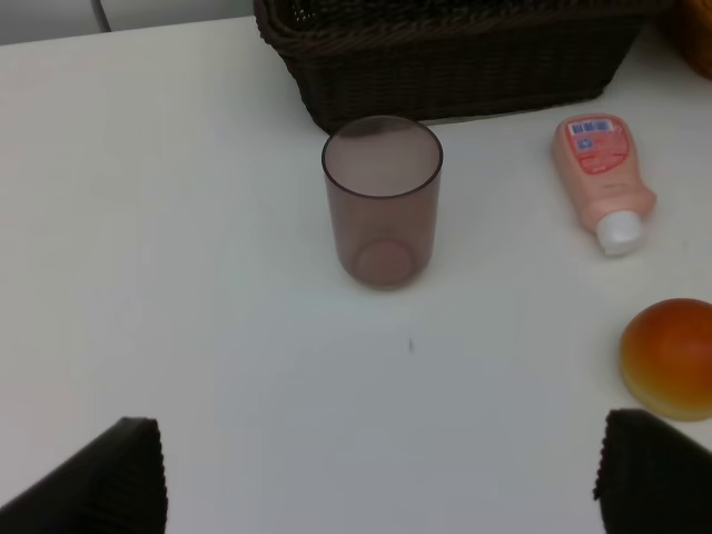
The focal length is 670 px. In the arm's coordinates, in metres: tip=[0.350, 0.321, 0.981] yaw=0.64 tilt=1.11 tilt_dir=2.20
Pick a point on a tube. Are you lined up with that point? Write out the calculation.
Tube: pixel (601, 179)
Spot straight below the gripper: below the picture
Offset right in the picture: about 0.159 m
Offset up in the picture: about 0.273 m
Picture right, in the arm's axes = (cos(yaw), sin(yaw)) = (cos(0.64), sin(0.64)) = (0.802, 0.597)
Picture up, in the arm's axes = (-sin(yaw), cos(yaw)) = (-0.597, 0.802)
Move = offset right * picture right + offset up * picture up = 0.159 * (0.802, 0.597) + 0.273 * (-0.597, 0.802) = (-0.035, 0.314) m
Target = tip + move = (0.350, 0.321) + (-0.035, 0.314) = (0.315, 0.635) m
Length of the move = sqrt((-0.035)^2 + 0.314^2) = 0.316 m
Lined up (within 0.02 m)? 0.316 >= 0.02, so no
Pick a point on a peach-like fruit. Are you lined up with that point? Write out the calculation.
Peach-like fruit: pixel (668, 356)
Spot straight below the gripper: below the picture
Offset right in the picture: about 0.160 m
Offset up in the picture: about 0.134 m
Picture right, in the arm's axes = (cos(yaw), sin(yaw)) = (cos(0.64), sin(0.64)) = (0.802, 0.597)
Picture up, in the arm's axes = (-sin(yaw), cos(yaw)) = (-0.597, 0.802)
Move = offset right * picture right + offset up * picture up = 0.160 * (0.802, 0.597) + 0.134 * (-0.597, 0.802) = (0.048, 0.203) m
Target = tip + move = (0.350, 0.321) + (0.048, 0.203) = (0.398, 0.524) m
Length of the move = sqrt(0.048^2 + 0.203^2) = 0.209 m
Lined up (within 0.02 m)? 0.209 >= 0.02, so no
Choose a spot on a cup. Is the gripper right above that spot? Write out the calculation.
Cup: pixel (381, 200)
Spot straight below the gripper: below the picture
Offset right in the picture: about 0.012 m
Offset up in the picture: about 0.202 m
Picture right, in the arm's axes = (cos(yaw), sin(yaw)) = (cos(0.64), sin(0.64)) = (0.802, 0.597)
Picture up, in the arm's axes = (-sin(yaw), cos(yaw)) = (-0.597, 0.802)
Move = offset right * picture right + offset up * picture up = 0.012 * (0.802, 0.597) + 0.202 * (-0.597, 0.802) = (-0.111, 0.169) m
Target = tip + move = (0.350, 0.321) + (-0.111, 0.169) = (0.239, 0.490) m
Length of the move = sqrt((-0.111)^2 + 0.169^2) = 0.202 m
Lined up (within 0.02 m)? 0.202 >= 0.02, so no
